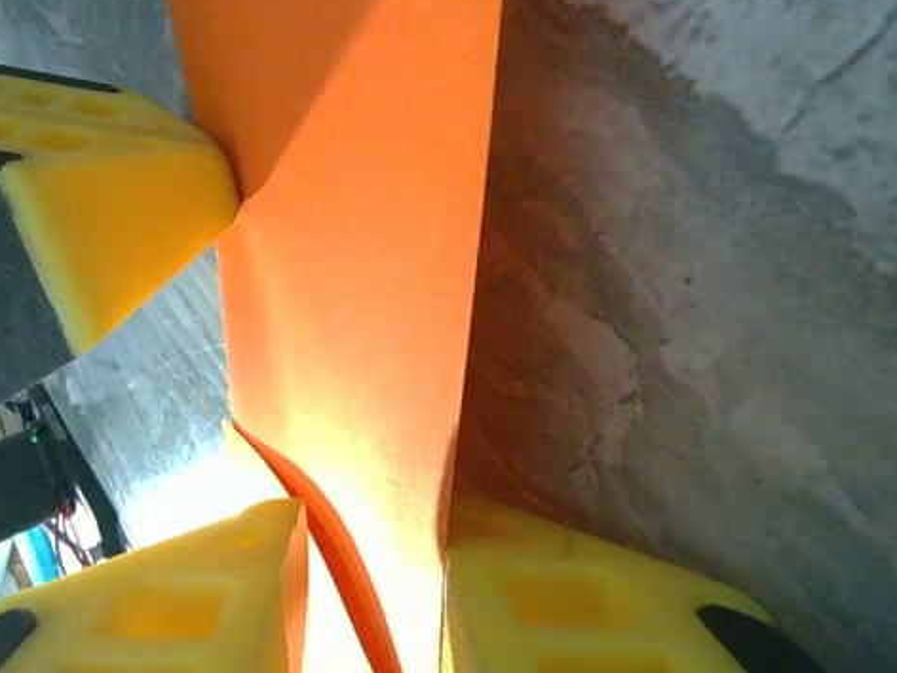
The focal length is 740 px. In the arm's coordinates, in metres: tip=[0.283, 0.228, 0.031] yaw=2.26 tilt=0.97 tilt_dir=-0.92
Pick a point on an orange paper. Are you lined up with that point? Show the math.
Orange paper: pixel (337, 23)
Where the gripper would land if lowered vertically: (475, 470)
Offset right in the picture ≈ -0.026 m
Offset up in the picture ≈ 0.058 m
Picture right, in the arm's axes = (cos(yaw), sin(yaw)) = (cos(2.26), sin(2.26)) = (-0.636, 0.772)
Picture up, in the arm's axes = (-sin(yaw), cos(yaw)) = (-0.772, -0.636)
Move = offset right · picture right + offset up · picture up = -0.026 · (-0.636, 0.772) + 0.058 · (-0.772, -0.636) = (-0.028, -0.057) m
Target = tip + move = (0.283, 0.228) + (-0.028, -0.057) = (0.255, 0.171) m
Distance to move = √((-0.028)² + (-0.057)²) = 0.064 m
Lined up (within 0.02 m)? 0.064 ≥ 0.02, so no
